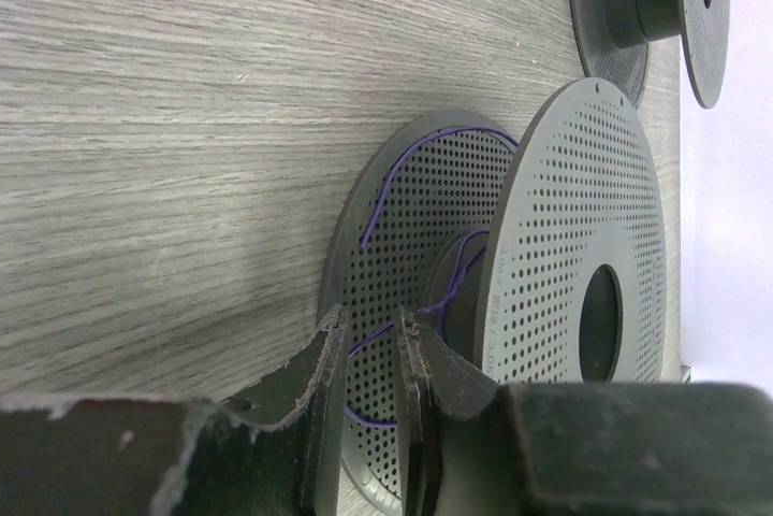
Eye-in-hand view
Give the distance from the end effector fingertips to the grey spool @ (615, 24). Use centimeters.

roughly 33.8 centimeters

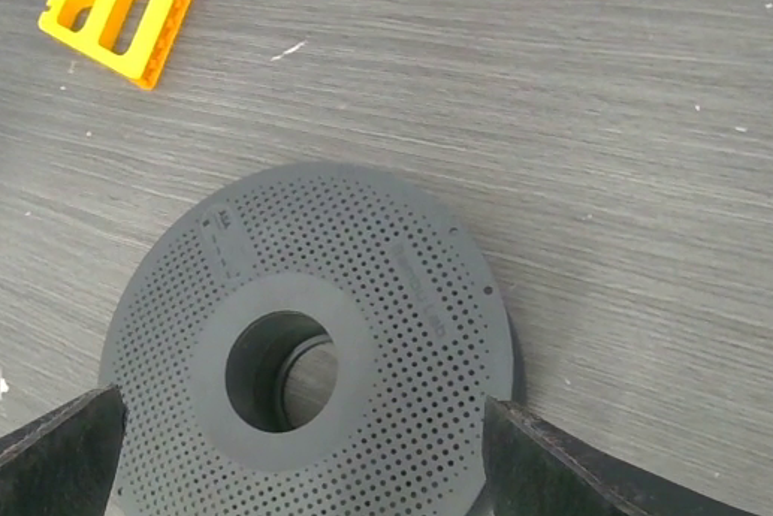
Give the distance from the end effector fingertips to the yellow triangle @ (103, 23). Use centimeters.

roughly 42.5 centimeters

